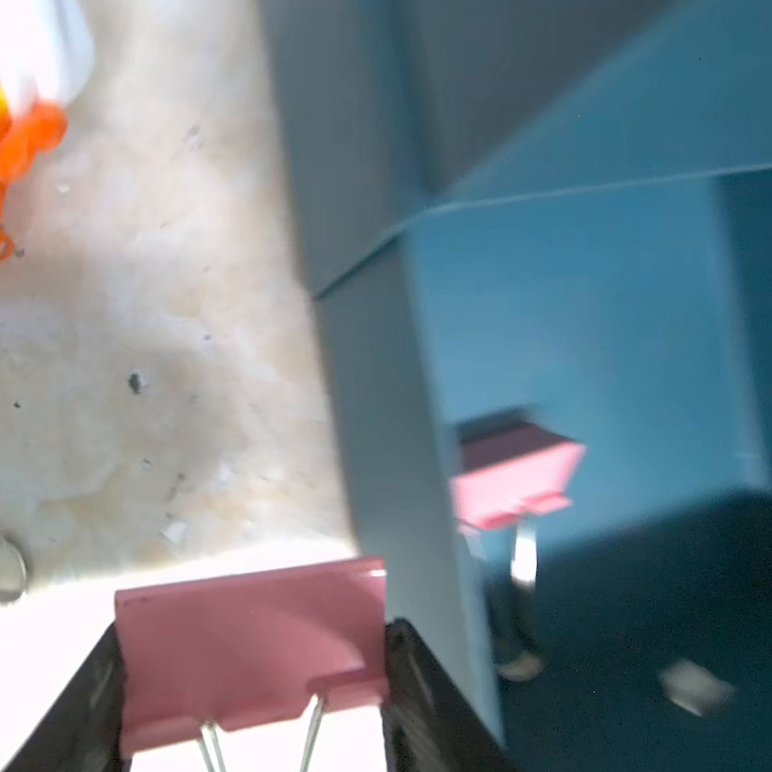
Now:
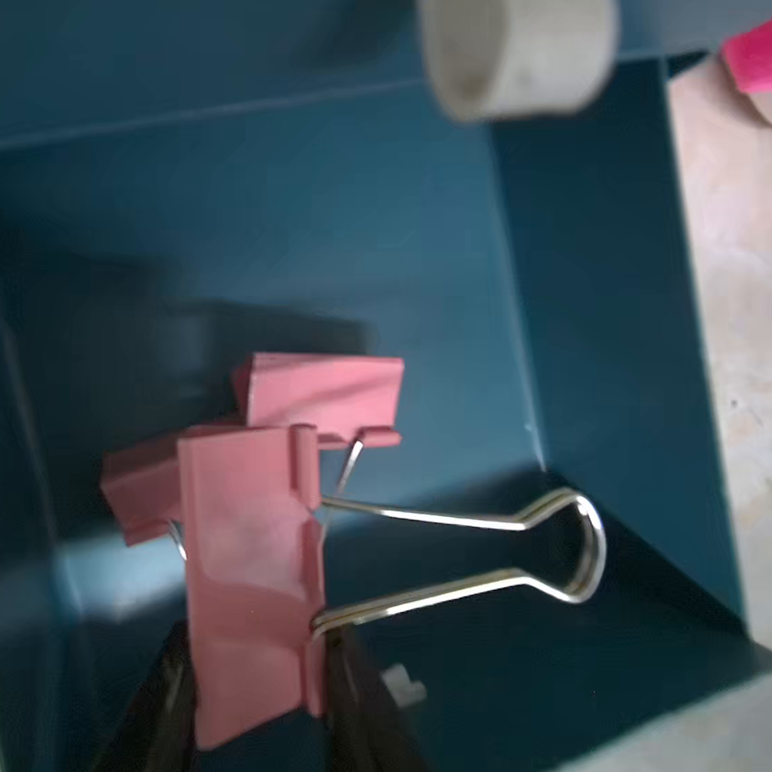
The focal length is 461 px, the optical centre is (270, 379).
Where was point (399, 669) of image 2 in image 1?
[684, 667]
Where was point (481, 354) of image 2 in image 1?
[704, 387]
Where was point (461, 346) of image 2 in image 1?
[687, 378]
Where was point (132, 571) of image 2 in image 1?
hidden
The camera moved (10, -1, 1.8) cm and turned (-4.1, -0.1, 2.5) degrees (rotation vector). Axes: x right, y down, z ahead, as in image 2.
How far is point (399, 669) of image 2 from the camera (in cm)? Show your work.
Same point in image 1: (684, 667)
Lens distortion: small, but non-square pixels can throw off triangulation
Estimated depth ≈ 13.7 cm
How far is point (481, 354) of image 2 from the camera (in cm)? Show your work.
Same point in image 1: (704, 387)
Lens distortion: small
Corrected for the turn = (704, 387) rotated by (4.1, 0.1, -2.5) degrees = (706, 335)
Parallax in x = 706 − 481 = 225 px
Pixels from centre = 706 − 270 = 436 px
Depth = (focal length × move right − pixels from centre × move ahead) / parallax = (461 × 10 − 436 × 1.8) / 225 = (4610 − 784.8) / 225 = 3825.2 / 225 = 17.0 cm
